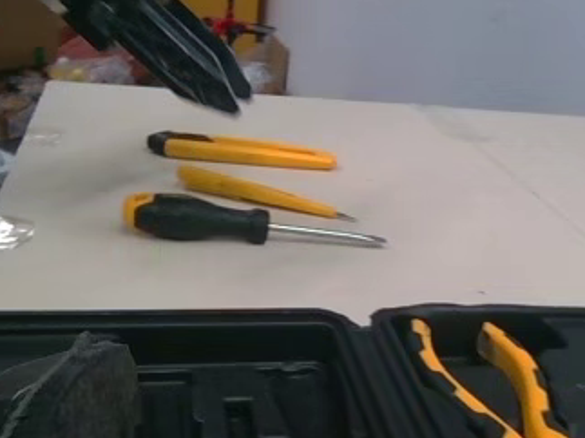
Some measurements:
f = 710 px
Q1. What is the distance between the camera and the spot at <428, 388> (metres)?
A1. 0.259 metres

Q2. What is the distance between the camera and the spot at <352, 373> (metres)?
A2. 0.270 metres

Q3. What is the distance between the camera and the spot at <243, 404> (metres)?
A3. 0.255 metres

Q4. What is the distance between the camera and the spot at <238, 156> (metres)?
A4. 0.547 metres

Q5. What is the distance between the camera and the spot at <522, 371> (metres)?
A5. 0.275 metres

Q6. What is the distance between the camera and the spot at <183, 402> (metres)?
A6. 0.265 metres

